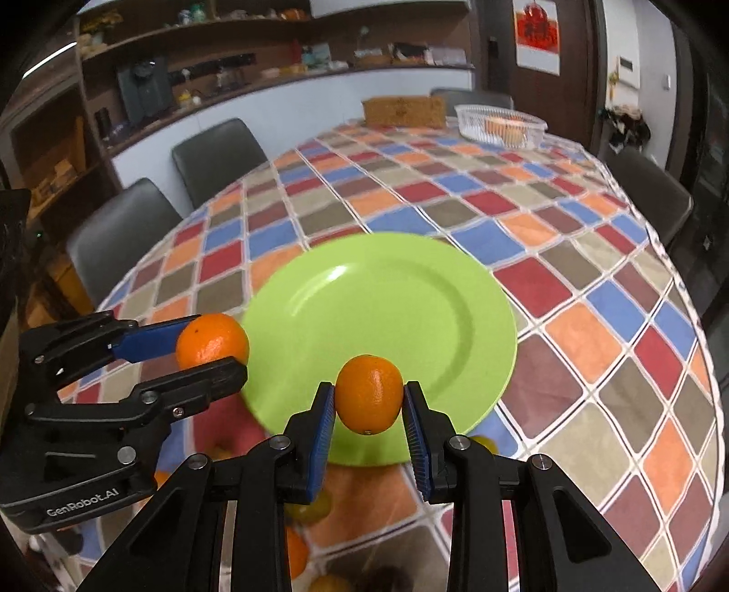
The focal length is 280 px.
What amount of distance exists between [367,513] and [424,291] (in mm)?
180

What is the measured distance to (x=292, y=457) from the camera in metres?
0.071

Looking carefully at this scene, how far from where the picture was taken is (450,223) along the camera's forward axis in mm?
320

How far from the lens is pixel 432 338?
21.0cm

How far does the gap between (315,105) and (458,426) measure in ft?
5.910

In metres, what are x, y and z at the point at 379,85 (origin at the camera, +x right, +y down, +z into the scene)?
(0.072, -1.493, 1.394)

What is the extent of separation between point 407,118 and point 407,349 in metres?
0.787

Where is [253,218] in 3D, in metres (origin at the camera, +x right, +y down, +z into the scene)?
(-0.180, -0.148, 0.395)

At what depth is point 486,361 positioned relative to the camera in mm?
178

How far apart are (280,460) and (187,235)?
0.490 metres

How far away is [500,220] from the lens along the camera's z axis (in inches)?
12.57

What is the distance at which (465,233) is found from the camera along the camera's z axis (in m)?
0.305

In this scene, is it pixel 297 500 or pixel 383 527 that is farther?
pixel 383 527

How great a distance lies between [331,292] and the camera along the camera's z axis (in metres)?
0.254

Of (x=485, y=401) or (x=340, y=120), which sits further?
(x=340, y=120)

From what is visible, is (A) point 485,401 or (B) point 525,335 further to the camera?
(B) point 525,335

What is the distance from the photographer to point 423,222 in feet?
1.072

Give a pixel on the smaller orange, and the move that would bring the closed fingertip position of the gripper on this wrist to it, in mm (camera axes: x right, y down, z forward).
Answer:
[369,394], offset (-1, -5, -23)
